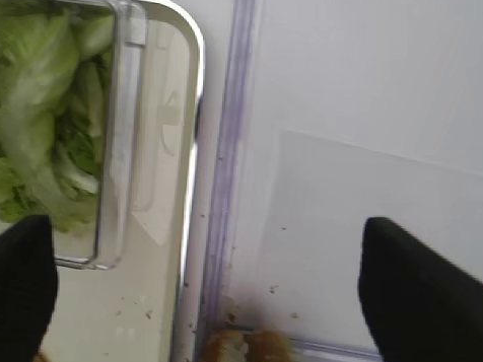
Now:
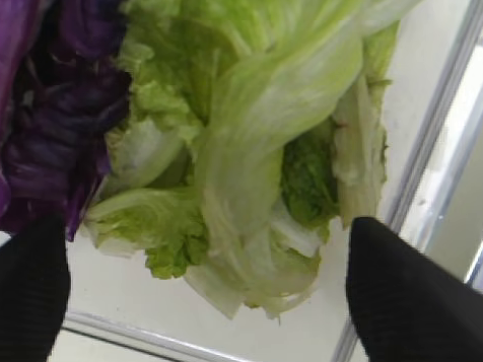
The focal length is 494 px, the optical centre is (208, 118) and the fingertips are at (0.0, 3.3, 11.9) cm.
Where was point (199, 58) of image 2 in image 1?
out of view
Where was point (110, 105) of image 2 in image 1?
out of view
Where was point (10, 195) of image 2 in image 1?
out of view
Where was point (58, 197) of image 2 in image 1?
out of view
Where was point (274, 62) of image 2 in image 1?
[25, 65]
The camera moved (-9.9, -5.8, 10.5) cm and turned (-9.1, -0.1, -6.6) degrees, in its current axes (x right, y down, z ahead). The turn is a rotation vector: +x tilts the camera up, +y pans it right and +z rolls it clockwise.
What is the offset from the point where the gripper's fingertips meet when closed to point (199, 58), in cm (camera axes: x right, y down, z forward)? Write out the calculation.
Same point in image 1: out of view, so can't triangulate
Depth by eye ≈ 13.2 cm
Right of the camera = (x - centre x) · depth / focal length = (199 - 208) · 13.2 / 494 = -0.2 cm
Down from the camera = (y - centre y) · depth / focal length = (58 - 118) · 13.2 / 494 = -1.6 cm
Offset = (right, down, depth) - fingertips = (-0.2, -1.6, 13.2) - (0.0, 3.3, 11.9) = (-0.2, -4.9, 1.3) cm
Between the fingers? no
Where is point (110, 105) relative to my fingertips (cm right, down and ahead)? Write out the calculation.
Same point in image 1: out of view, so can't triangulate
Depth by eye ≈ 16.0 cm
Right of the camera = (x - centre x) · depth / focal length = (110 - 208) · 16.0 / 494 = -3.2 cm
Down from the camera = (y - centre y) · depth / focal length = (105 - 118) · 16.0 / 494 = -0.4 cm
Offset = (right, down, depth) - fingertips = (-3.2, -0.4, 16.0) - (0.0, 3.3, 11.9) = (-3.2, -3.7, 4.1) cm
Between the fingers? no
